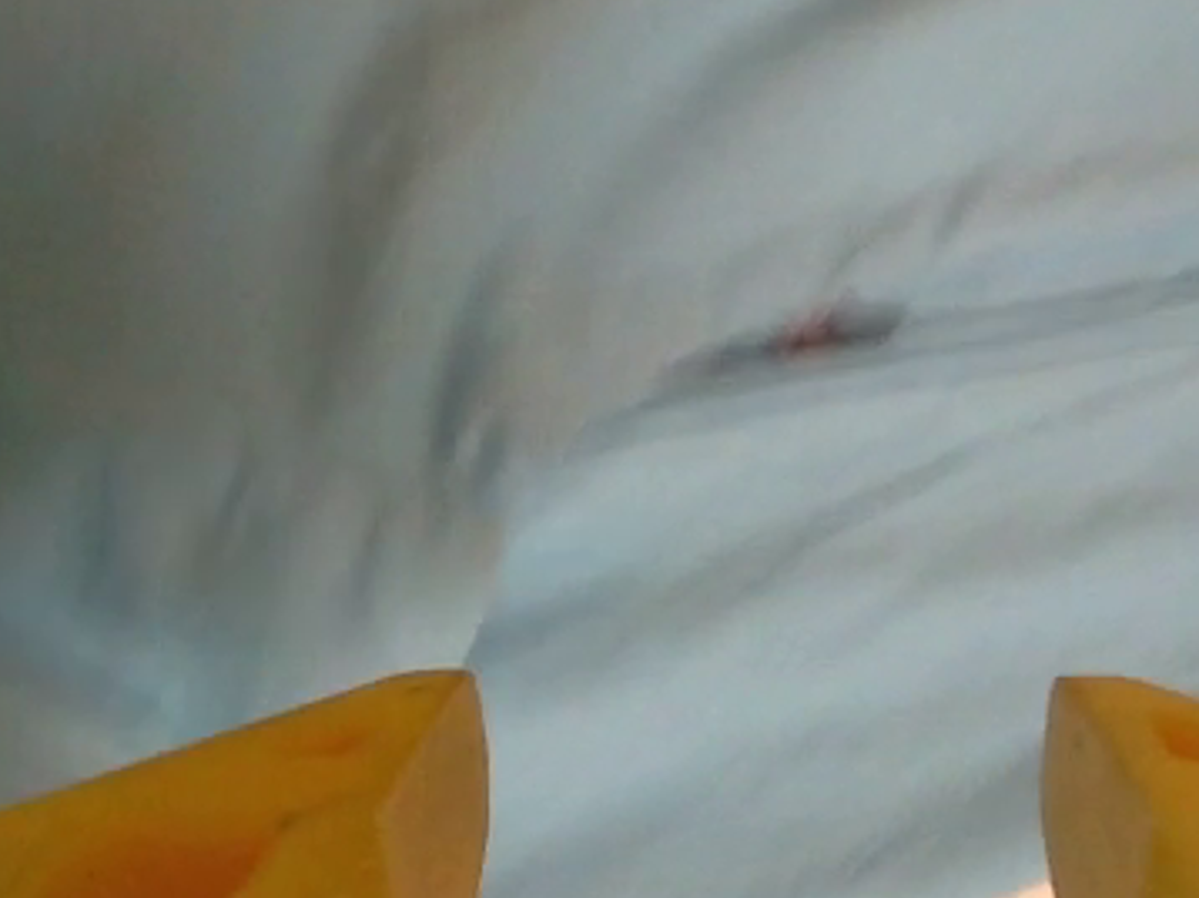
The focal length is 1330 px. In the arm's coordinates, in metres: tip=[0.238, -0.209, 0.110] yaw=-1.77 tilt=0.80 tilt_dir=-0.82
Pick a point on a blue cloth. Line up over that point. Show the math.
Blue cloth: at (306, 55)
Where the gripper would land: (382, 612)
Error right in the picture ~ -0.014 m
Error up in the picture ~ 0.075 m
Picture right, in the arm's axes = (cos(yaw), sin(yaw)) = (cos(-1.77), sin(-1.77)) = (-0.198, -0.980)
Picture up, in the arm's axes = (-sin(yaw), cos(yaw)) = (0.980, -0.198)
Move = error right * picture right + error up * picture up = -0.014 * (-0.198, -0.980) + 0.075 * (0.980, -0.198) = (0.076, -0.001) m
Target = tip + move = (0.238, -0.209) + (0.076, -0.001) = (0.314, -0.210) m
Length of the move = sqrt(0.076**2 + (-0.001)**2) = 0.076 m
Lined up before the move (within 0.02 m)? 0.076 >= 0.02, so no
